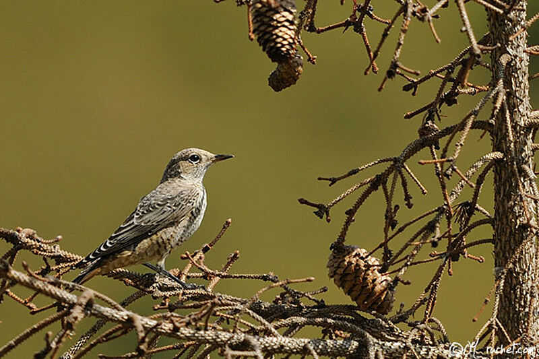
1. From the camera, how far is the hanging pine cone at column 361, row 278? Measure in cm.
Seen from the camera, the hanging pine cone at column 361, row 278 lies at a depth of 94.1 cm.
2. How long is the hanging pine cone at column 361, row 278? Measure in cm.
Lengthwise, the hanging pine cone at column 361, row 278 comes in at around 7.2 cm.
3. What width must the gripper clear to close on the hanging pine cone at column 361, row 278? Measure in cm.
From the image, the width of the hanging pine cone at column 361, row 278 is estimated at 4.0 cm.
